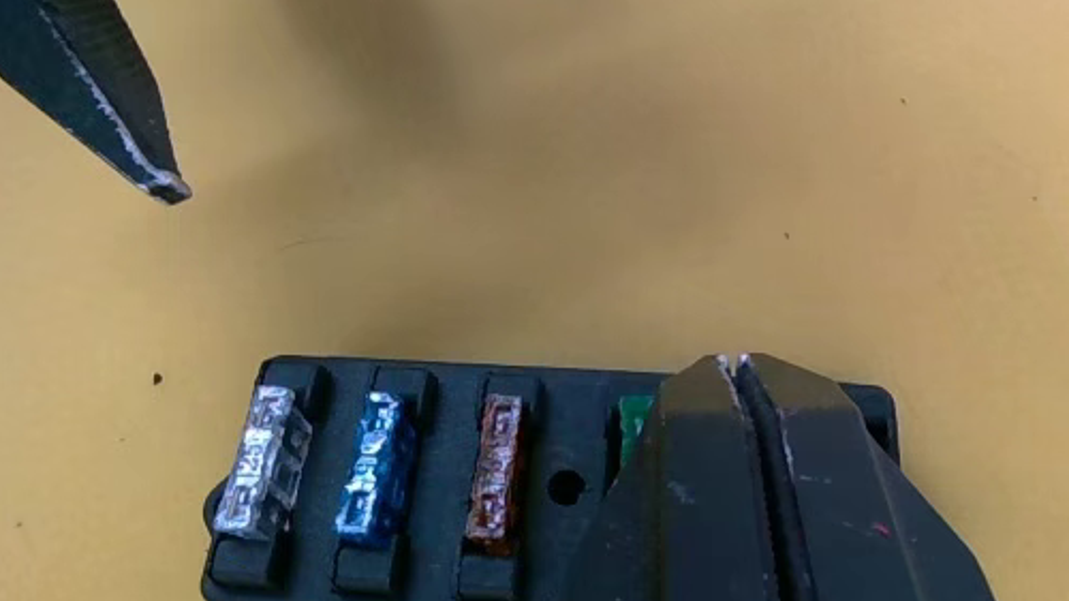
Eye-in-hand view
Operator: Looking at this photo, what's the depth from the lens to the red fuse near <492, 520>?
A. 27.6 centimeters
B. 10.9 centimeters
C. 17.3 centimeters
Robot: B. 10.9 centimeters
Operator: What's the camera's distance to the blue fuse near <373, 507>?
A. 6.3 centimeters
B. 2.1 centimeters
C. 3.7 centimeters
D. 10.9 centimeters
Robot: D. 10.9 centimeters
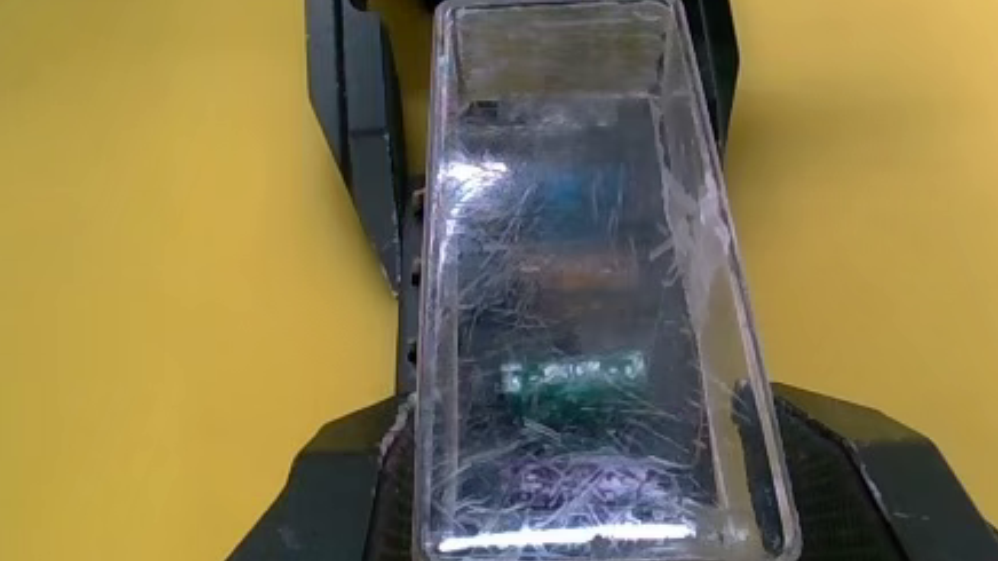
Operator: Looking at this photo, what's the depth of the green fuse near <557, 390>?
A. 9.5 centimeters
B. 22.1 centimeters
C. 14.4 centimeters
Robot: A. 9.5 centimeters
